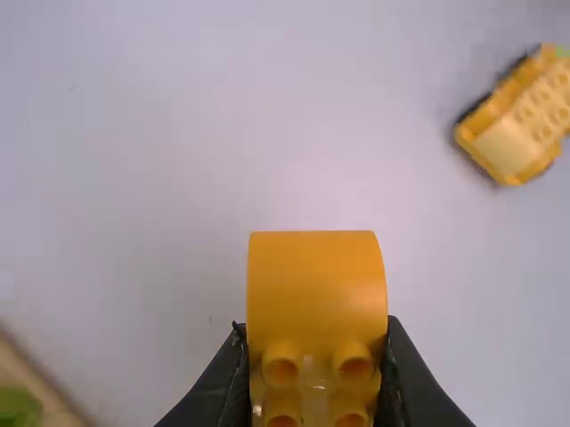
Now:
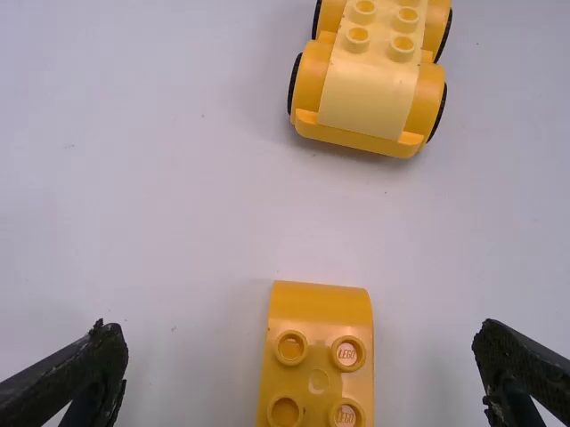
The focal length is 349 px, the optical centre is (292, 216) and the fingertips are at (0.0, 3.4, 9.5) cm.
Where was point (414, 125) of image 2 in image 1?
[519, 175]
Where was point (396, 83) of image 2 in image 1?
[527, 149]
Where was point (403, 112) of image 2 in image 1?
[520, 165]
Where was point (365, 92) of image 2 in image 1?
[507, 145]
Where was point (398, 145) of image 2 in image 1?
[502, 179]
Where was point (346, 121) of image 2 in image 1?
[487, 151]
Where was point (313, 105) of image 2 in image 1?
[475, 131]
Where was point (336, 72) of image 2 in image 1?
[500, 125]
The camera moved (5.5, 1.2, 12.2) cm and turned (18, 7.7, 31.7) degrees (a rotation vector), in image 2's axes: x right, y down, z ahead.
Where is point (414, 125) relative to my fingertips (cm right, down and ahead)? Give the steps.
Match in image 1: (519, 175)
Lens distortion: small
Corrected for the turn = (519, 175) rotated by (-18, -7.7, -31.7) degrees = (432, 188)
Shift in y = 188 − 125 = 63 px
Pixels from centre = 188 − 216 = -28 px
Depth = (focal length × move down − pixels from centre × move ahead) ÷ shift = (349 × 1.2 − (-28) × 12.2) ÷ 63 = (418.8 − (-341.6)) ÷ 63 = 760.4 ÷ 63 = 12.1 cm
Right of the camera = (x − centre x) × depth ÷ focal length = (414 − 292) × 12.1 ÷ 349 = 4.2 cm
Down from the camera = (y − centre y) × depth ÷ focal length = (125 − 216) × 12.1 ÷ 349 = -3.2 cm
From the fingertips = (right, down, depth) − fingertips = (4.2, -3.2, 12.1) − (0.0, 3.4, 9.5) = (4.2, -6.6, 2.6) cm
Between the fingers? no
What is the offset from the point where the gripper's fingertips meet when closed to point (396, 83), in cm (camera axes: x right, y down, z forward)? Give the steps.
Match in image 1: (527, 149)
Lens distortion: small
Corrected for the turn = (527, 149) rotated by (-18, -7.7, -31.7) degrees = (423, 167)
Shift in y = 167 − 83 = 84 px
Pixels from centre = 167 − 216 = -49 px
Depth = (focal length × move down − pixels from centre × move ahead) ÷ shift = (349 × 1.2 − (-49) × 12.2) ÷ 84 = (418.8 − (-597.8)) ÷ 84 = 1016.6 ÷ 84 = 12.1 cm
Right of the camera = (x − centre x) × depth ÷ focal length = (396 − 292) × 12.1 ÷ 349 = 3.6 cm
Down from the camera = (y − centre y) × depth ÷ focal length = (83 − 216) × 12.1 ÷ 349 = -4.6 cm
From the fingertips = (right, down, depth) − fingertips = (3.6, -4.6, 12.1) − (0.0, 3.4, 9.5) = (3.6, -8.0, 2.6) cm
Between the fingers? no
